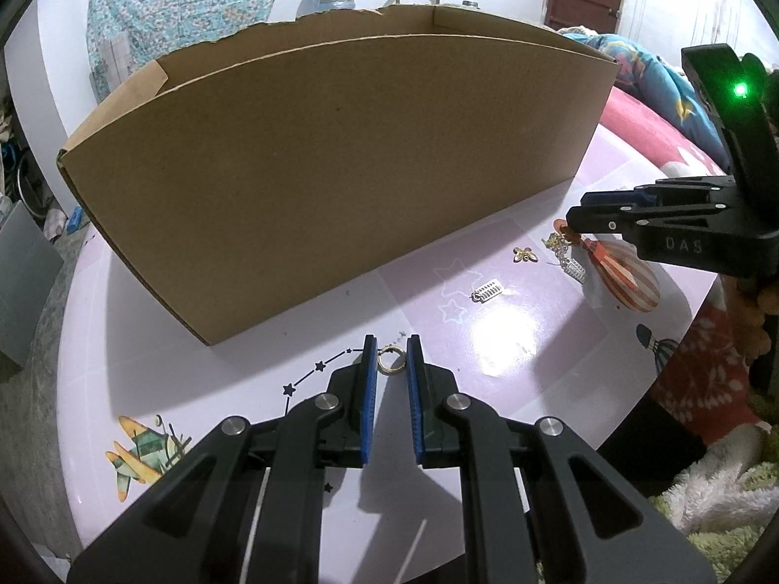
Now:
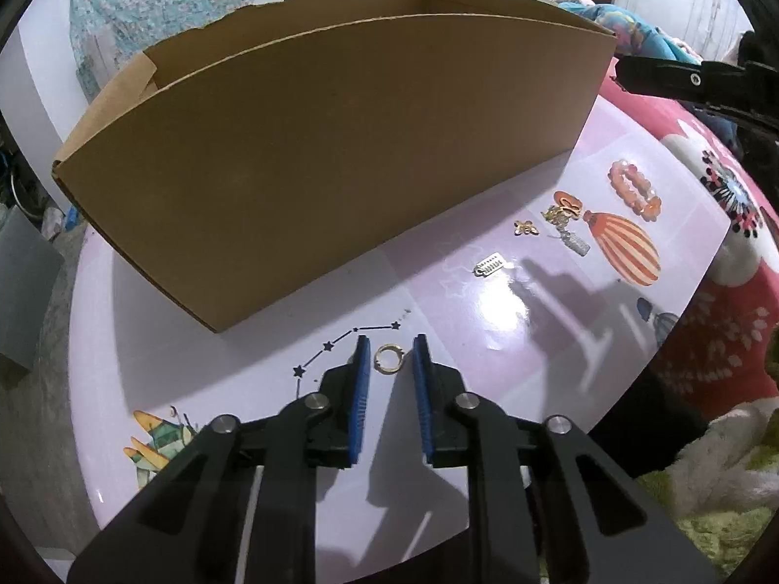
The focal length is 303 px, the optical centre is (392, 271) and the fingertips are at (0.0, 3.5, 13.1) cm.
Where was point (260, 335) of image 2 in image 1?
[252, 351]
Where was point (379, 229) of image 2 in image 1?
[378, 251]
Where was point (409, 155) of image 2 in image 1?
[409, 178]
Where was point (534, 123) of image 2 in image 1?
[534, 151]
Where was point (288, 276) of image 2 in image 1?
[283, 293]
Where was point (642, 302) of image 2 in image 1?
[642, 328]
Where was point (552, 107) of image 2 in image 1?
[553, 135]
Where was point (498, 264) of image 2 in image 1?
[496, 290]
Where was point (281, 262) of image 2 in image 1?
[276, 280]
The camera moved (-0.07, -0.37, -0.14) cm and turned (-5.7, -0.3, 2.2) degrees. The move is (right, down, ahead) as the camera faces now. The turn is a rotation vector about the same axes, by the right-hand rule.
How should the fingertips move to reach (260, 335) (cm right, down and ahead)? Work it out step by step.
In image 1: (252, 351)
Lens distortion: too large to triangulate
Estimated depth ≈ 13.2 cm
Right of the camera ≈ -6.3 cm
Down from the camera ≈ 3.1 cm
From the fingertips = (right, down, depth) - fingertips = (-6.3, 3.1, 13.2) - (0.0, 3.5, 13.1) = (-6.3, -0.4, 0.1) cm
Between the fingers? no
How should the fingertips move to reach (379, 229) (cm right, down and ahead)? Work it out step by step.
In image 1: (378, 251)
Lens distortion: small
Corrected for the turn = (378, 251) rotated by (5.7, 0.3, -2.2) degrees = (378, 221)
Disparity in y = 221 - 229 = -8 px, too small to triangulate
Estimated depth ≈ 14.7 cm
Right of the camera = (x - centre x) · depth / focal length = (379 - 392) · 14.7 / 303 = -0.6 cm
Down from the camera = (y - centre y) · depth / focal length = (229 - 271) · 14.7 / 303 = -2.0 cm
From the fingertips = (right, down, depth) - fingertips = (-0.6, -2.0, 14.7) - (0.0, 3.5, 13.1) = (-0.6, -5.5, 1.6) cm
Between the fingers? no
